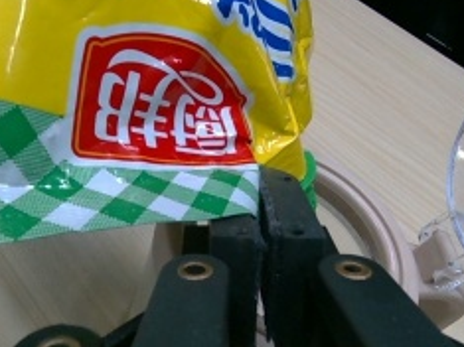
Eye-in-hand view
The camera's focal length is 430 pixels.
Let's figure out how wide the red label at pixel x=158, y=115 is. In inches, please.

1.0 inches or so.

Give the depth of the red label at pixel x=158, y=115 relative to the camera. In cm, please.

The camera is 9.0 centimetres from the red label at pixel x=158, y=115.

